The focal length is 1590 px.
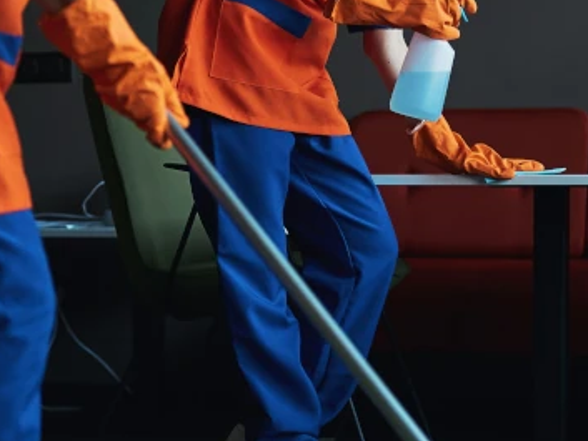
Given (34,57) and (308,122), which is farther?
(34,57)

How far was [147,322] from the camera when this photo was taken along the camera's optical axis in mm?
4073

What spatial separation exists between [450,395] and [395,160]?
0.66 m

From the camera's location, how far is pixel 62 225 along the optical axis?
12.3ft

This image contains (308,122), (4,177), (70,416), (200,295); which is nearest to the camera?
(4,177)

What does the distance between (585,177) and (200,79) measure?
0.65m

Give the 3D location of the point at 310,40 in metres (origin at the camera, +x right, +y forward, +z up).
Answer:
(0.03, 2.69, 0.30)

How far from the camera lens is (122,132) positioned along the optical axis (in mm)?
3171

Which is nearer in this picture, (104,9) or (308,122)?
(104,9)

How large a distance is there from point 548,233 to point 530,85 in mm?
1744

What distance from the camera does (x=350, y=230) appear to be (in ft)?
8.93

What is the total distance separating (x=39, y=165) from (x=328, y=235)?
230cm

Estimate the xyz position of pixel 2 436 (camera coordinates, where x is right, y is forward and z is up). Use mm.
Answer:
(-300, 1615, -223)

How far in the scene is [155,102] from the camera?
5.53ft

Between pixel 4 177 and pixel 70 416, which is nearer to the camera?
pixel 4 177

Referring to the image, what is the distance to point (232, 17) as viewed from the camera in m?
2.63

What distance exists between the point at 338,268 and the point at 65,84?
91.0 inches

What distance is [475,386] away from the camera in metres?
4.40

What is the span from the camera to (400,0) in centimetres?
256

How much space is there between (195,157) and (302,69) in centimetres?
103

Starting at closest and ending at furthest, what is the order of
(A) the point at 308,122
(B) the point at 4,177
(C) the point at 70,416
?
(B) the point at 4,177
(A) the point at 308,122
(C) the point at 70,416

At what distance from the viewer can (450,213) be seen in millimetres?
4258

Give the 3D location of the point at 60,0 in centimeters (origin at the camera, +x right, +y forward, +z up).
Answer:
(-24, 160, 22)
